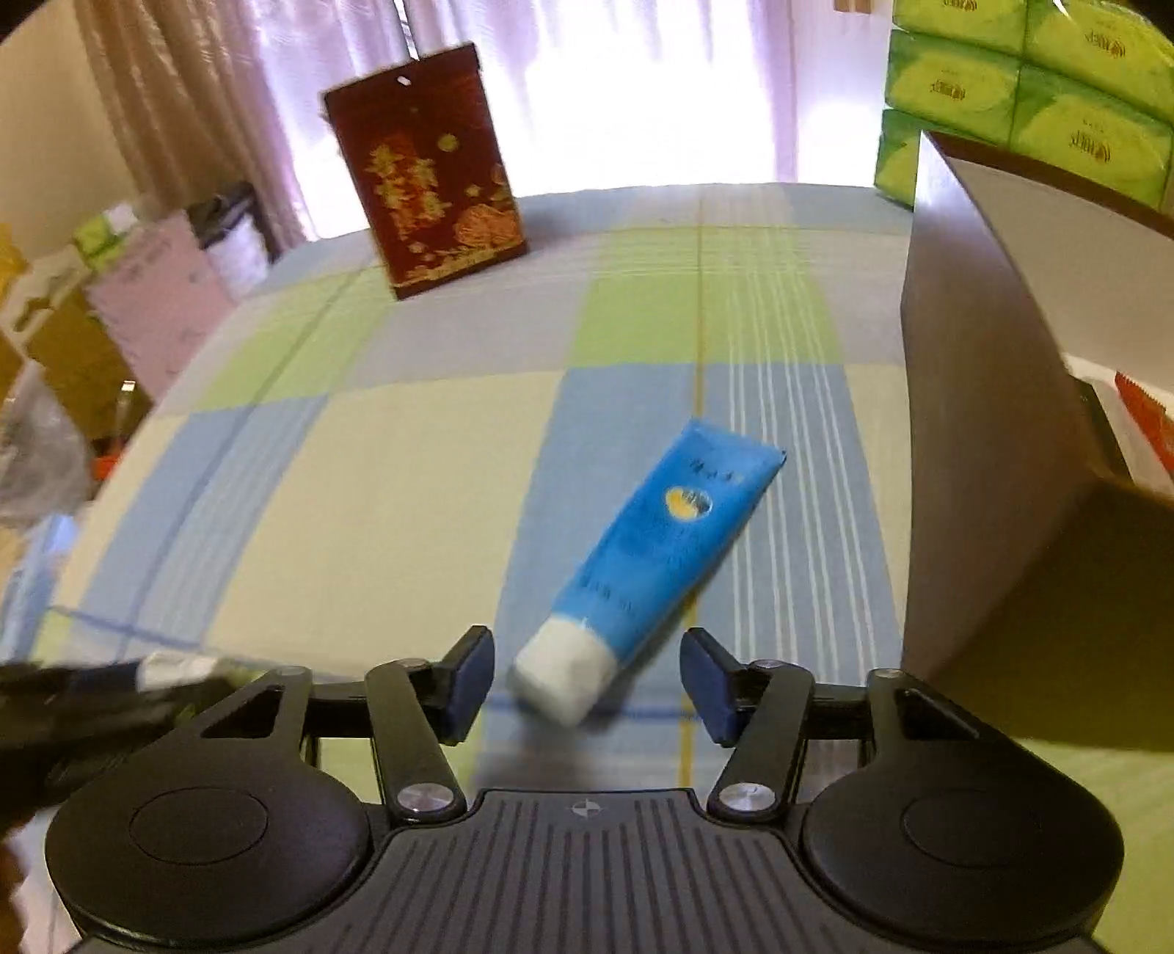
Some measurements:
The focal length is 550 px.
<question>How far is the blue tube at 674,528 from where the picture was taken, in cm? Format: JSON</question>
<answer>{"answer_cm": 18.9}</answer>
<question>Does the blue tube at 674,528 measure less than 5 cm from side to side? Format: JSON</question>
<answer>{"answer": true}</answer>
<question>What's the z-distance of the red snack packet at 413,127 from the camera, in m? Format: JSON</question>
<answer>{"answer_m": 0.264}</answer>
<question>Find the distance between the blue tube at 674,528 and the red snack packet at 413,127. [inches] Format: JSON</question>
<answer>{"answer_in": 11.2}</answer>
